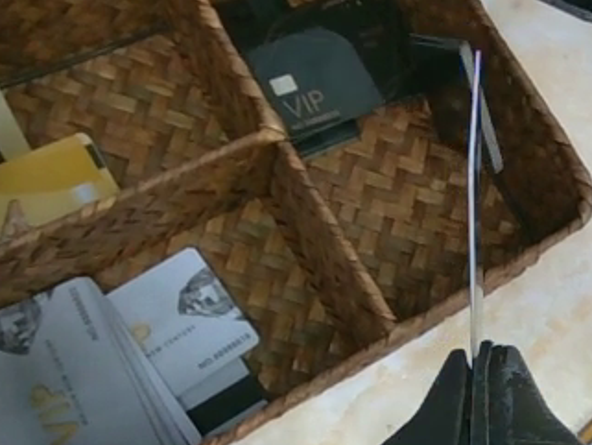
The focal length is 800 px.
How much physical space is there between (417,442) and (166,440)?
256mm

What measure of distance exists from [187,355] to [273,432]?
5.1 centimetres

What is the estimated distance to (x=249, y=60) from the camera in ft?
1.32

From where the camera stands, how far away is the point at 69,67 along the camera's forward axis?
0.40 m

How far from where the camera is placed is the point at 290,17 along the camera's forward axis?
0.41 meters

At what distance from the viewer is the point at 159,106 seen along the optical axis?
40.2 cm

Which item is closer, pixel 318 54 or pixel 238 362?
pixel 238 362

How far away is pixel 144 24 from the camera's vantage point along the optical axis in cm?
40.6

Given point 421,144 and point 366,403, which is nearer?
point 366,403

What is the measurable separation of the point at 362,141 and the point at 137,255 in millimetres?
120

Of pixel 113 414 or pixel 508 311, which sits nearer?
pixel 113 414

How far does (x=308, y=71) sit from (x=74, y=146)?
0.11 metres

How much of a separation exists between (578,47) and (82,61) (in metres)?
0.26

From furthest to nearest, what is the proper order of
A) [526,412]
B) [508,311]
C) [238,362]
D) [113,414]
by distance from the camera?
[508,311]
[238,362]
[113,414]
[526,412]

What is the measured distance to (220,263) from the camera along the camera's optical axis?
0.38m

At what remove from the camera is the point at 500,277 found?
319 mm

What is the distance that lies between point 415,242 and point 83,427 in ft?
0.55

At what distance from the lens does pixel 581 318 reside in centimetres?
39.4

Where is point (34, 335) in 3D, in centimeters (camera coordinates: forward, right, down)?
(35.2, -10.2, 4.6)

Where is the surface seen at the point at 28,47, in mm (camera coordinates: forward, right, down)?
(382, -111, -75)

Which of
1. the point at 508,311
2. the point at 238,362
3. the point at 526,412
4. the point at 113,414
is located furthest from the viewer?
the point at 508,311

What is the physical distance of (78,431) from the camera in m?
0.34

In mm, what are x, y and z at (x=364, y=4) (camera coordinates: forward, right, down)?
(420, 36, -112)
